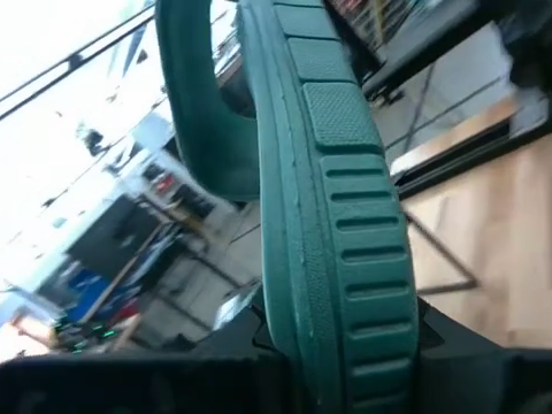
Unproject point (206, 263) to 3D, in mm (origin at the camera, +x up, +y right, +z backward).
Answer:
(-539, -654, -3551)

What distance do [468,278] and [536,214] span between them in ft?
0.396

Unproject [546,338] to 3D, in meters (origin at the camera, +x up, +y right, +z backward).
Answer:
(-0.133, 0.273, -0.359)

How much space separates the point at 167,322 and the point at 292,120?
11.766ft

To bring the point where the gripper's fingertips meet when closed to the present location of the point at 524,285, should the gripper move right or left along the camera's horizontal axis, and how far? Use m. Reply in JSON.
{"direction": "right", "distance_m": 0.275}

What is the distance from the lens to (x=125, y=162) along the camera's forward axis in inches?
175.17

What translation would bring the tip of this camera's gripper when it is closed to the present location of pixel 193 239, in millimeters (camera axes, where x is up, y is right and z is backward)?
(-292, -793, -3469)

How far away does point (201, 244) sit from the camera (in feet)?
11.987

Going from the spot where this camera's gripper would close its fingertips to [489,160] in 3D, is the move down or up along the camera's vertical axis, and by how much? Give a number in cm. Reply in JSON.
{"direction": "up", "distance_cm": 10.1}

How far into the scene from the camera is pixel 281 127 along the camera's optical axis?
0.072 meters

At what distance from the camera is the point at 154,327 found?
325.9 centimetres

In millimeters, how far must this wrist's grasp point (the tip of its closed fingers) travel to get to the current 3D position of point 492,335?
400

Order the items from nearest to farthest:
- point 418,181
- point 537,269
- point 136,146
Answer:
point 537,269 < point 418,181 < point 136,146

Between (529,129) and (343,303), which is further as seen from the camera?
(529,129)

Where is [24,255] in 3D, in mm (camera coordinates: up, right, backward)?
(-508, -2602, -3938)

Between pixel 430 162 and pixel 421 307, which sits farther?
pixel 430 162

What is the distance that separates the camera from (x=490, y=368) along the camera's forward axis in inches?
1.55

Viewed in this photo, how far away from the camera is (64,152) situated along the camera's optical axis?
4205mm

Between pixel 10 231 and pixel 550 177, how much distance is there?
463.3 centimetres

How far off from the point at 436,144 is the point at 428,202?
7.34 inches

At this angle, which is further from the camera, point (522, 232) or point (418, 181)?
point (418, 181)

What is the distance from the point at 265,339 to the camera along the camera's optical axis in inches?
2.44

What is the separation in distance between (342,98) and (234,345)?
51 millimetres

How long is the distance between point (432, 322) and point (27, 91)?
330.9cm

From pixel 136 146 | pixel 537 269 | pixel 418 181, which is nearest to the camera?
pixel 537 269

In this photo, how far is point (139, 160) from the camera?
449.2 cm

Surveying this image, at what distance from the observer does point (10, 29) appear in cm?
322.1
